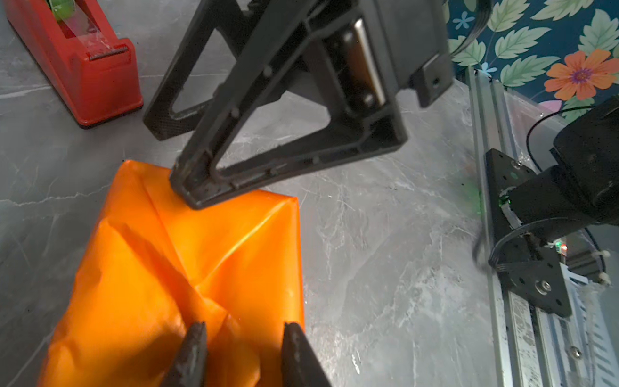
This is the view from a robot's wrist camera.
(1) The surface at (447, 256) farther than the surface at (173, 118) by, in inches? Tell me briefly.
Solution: 8.6 inches farther.
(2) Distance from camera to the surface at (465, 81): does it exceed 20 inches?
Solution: Yep.
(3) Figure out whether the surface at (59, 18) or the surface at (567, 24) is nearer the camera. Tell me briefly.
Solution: The surface at (59, 18), by the look of it.
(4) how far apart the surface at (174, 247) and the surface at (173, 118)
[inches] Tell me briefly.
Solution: Close to 3.0 inches.
